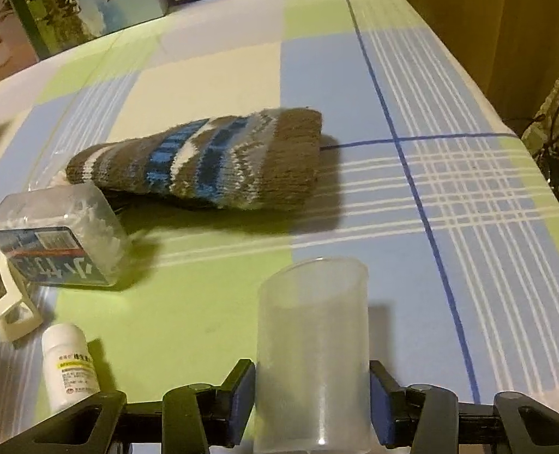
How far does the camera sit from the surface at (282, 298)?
Roughly 134 mm

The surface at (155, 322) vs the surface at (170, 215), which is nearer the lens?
The surface at (155, 322)

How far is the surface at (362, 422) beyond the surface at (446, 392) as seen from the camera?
Roughly 23 mm

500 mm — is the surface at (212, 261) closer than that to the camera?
Yes

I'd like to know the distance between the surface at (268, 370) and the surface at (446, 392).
Roughly 58 mm

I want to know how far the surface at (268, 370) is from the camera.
Roughly 124 mm

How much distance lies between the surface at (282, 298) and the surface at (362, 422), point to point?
Roughly 48 mm

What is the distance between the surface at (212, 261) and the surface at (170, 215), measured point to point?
Roughly 50 mm

